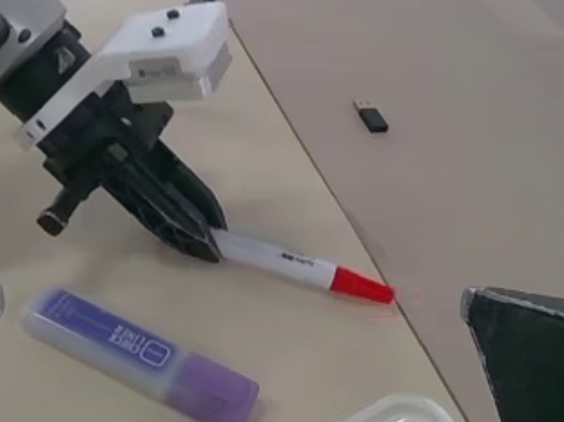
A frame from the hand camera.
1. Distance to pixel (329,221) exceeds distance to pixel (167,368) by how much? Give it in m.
0.120
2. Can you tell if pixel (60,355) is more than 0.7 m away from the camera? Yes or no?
No
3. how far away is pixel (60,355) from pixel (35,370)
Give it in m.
0.014
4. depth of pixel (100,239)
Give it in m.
0.372
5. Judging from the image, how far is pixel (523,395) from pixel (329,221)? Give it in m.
0.337
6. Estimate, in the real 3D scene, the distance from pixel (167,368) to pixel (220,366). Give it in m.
0.023
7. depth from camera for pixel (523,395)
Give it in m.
0.093
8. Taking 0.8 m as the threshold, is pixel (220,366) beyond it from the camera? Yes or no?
No
